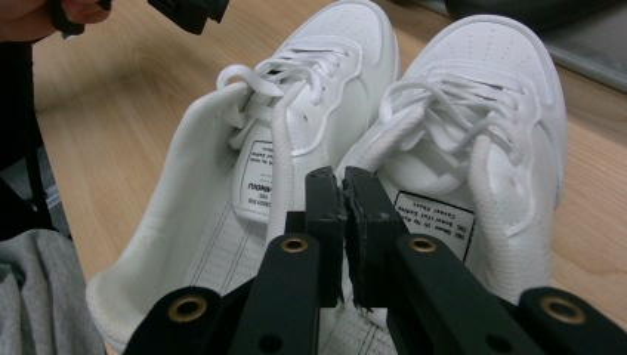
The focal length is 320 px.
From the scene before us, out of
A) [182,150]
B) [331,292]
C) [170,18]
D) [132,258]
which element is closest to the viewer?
[331,292]

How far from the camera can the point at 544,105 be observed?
0.148 metres

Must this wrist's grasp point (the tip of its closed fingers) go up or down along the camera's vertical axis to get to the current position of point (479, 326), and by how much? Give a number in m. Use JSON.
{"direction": "down", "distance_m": 0.017}

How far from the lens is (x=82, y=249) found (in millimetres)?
242

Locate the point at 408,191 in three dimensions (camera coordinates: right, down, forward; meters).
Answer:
(0.044, 0.007, 0.147)

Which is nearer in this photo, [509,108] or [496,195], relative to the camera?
[496,195]

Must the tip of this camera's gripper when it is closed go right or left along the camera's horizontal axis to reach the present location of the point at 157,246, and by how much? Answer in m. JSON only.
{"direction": "left", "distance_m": 0.070}

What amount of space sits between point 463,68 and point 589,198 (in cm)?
11.5

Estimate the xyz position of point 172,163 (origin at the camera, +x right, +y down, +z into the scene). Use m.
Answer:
(-0.061, -0.006, 0.139)

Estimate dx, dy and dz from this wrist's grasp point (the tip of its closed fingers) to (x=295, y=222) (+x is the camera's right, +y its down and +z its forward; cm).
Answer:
(-1.3, 0.5, -2.8)

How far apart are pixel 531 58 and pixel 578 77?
0.109m

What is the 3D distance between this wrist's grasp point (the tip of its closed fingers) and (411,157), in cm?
4.8

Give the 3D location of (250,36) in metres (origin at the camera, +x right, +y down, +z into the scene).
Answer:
(-0.066, -0.151, 0.343)

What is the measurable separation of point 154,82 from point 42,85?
0.158m

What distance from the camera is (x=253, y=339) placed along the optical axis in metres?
0.049

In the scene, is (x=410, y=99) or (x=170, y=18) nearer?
(x=410, y=99)

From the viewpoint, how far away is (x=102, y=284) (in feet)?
0.318

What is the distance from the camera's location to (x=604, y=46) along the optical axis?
23.9 centimetres

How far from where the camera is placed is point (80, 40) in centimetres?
41.1

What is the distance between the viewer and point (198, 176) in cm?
15.7

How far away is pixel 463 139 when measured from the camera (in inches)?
4.78

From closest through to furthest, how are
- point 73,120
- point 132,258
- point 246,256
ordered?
point 132,258, point 246,256, point 73,120

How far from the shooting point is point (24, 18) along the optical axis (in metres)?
0.289

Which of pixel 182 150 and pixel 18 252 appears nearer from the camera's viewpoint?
pixel 182 150

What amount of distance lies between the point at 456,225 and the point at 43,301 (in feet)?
0.901

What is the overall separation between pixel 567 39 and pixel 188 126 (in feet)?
0.943

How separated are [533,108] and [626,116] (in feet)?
0.440
